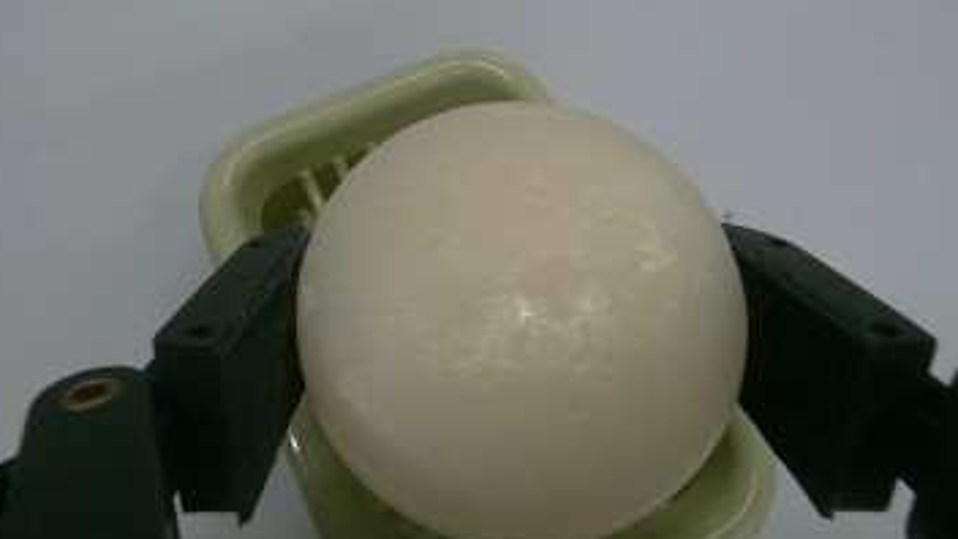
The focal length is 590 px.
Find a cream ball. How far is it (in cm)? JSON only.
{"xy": [523, 303], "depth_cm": 7.2}
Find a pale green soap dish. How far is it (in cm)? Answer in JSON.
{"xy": [287, 161], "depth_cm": 13.9}
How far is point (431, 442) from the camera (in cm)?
7.0
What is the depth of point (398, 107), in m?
0.143
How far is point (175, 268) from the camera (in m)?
0.157
